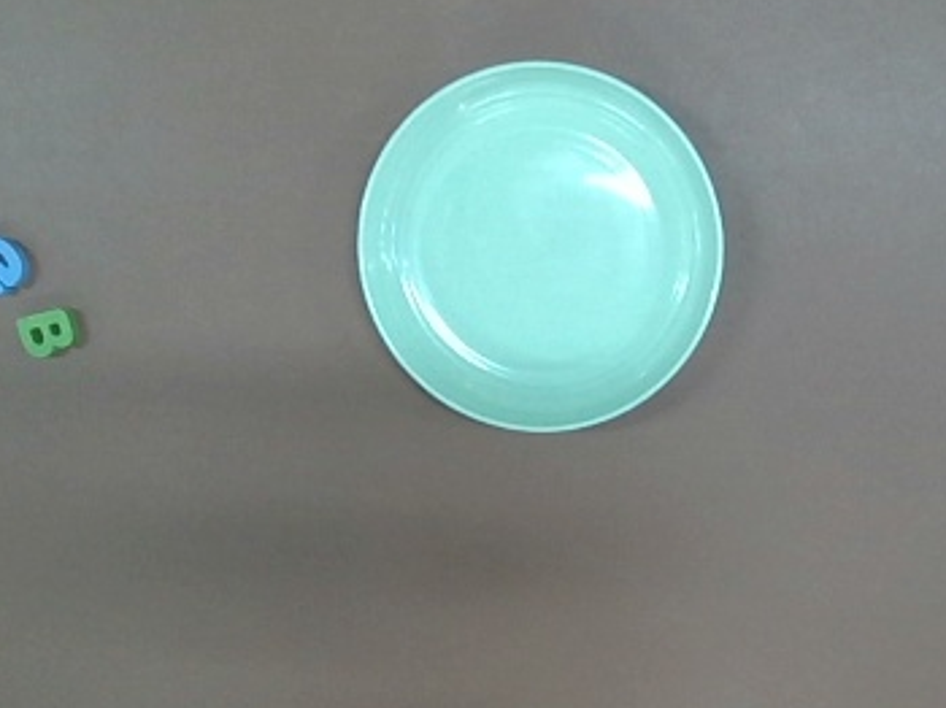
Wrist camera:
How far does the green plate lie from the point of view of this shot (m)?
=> 0.587 metres
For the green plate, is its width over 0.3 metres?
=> No
